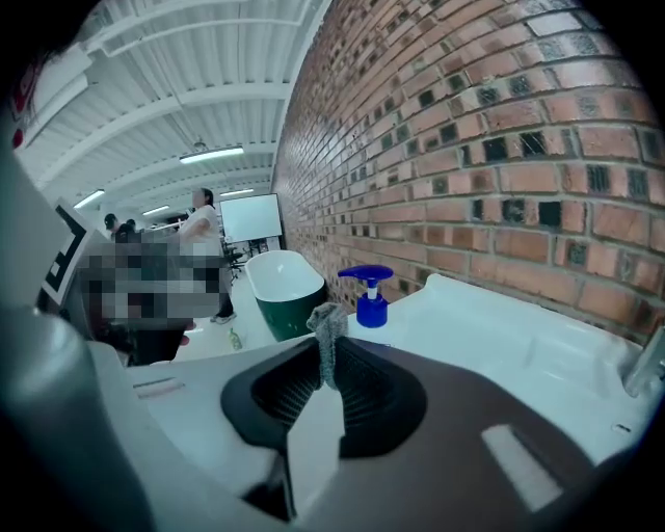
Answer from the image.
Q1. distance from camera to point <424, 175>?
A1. 13.3 in

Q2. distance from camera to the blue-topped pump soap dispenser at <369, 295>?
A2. 5.5 in

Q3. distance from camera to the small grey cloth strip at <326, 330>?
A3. 4.0 in

